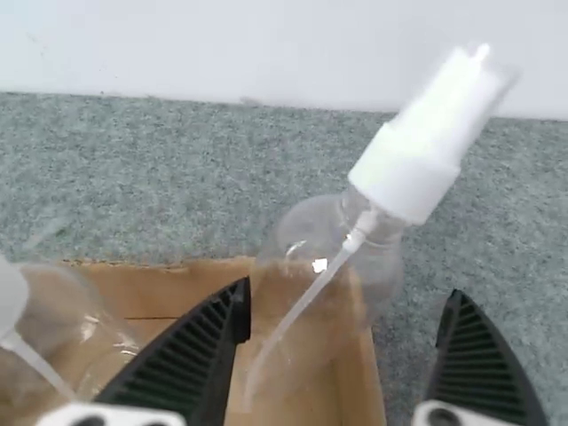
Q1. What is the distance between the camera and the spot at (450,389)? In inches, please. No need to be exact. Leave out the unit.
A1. 3

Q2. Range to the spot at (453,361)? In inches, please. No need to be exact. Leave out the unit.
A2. 3

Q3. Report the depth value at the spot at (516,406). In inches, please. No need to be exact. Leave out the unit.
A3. 3

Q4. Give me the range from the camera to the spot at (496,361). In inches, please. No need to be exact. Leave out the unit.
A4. 3

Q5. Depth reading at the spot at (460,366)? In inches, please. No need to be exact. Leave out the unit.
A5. 3

